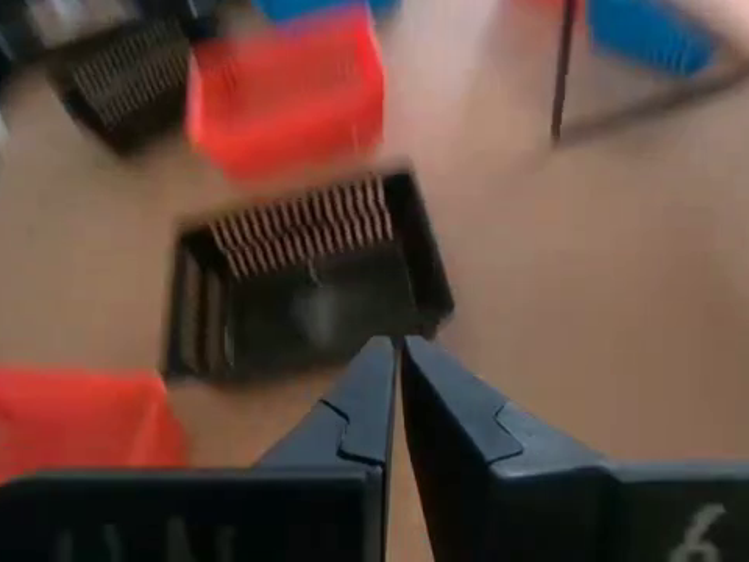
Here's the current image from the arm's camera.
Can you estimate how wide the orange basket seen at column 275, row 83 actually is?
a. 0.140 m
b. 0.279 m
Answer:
a.
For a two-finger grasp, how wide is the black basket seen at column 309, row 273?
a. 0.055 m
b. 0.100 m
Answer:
b.
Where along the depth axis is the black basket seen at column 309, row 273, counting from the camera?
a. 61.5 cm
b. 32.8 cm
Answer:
b.
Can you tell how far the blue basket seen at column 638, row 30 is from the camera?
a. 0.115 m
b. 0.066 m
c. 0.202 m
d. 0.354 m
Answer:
d.
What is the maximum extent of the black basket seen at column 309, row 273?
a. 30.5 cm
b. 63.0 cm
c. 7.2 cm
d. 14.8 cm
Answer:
d.
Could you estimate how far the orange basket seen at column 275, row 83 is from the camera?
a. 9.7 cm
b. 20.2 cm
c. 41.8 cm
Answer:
c.
